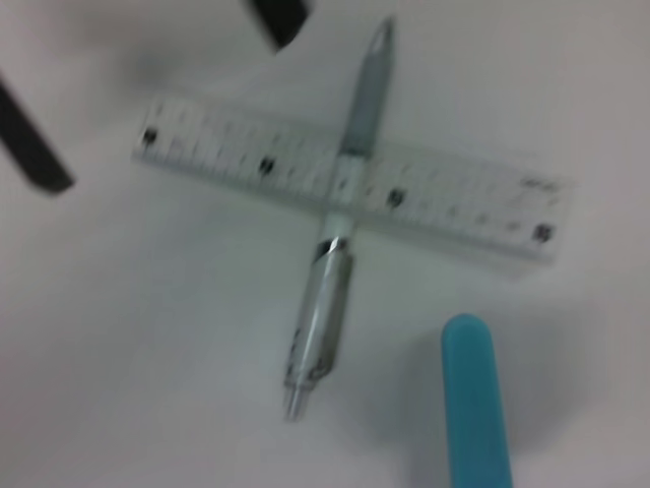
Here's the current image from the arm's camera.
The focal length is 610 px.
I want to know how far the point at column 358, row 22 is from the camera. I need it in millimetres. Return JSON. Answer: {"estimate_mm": 242}
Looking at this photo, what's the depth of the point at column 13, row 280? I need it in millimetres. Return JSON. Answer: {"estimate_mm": 238}
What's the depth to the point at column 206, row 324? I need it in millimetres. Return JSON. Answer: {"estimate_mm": 228}
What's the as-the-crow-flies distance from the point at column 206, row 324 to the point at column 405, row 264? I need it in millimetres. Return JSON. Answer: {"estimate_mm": 77}
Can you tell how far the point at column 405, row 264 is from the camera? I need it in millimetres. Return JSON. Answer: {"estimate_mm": 226}
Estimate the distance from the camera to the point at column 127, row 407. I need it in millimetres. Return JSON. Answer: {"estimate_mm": 226}
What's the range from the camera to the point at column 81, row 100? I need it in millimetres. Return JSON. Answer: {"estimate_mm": 247}
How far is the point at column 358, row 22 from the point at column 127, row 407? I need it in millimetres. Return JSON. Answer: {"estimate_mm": 170}
